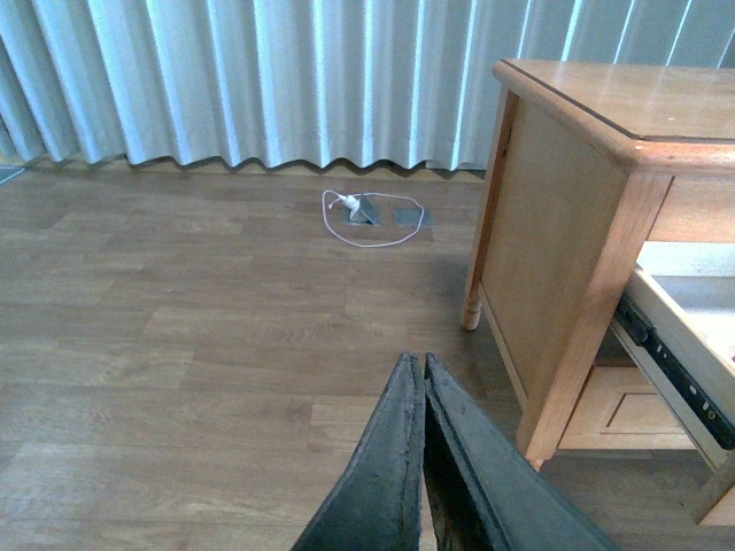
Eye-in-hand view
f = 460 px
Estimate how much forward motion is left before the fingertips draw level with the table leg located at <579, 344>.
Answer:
30.3 cm
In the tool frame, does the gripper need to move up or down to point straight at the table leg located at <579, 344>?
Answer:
down
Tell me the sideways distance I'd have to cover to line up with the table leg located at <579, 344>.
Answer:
21.3 cm right
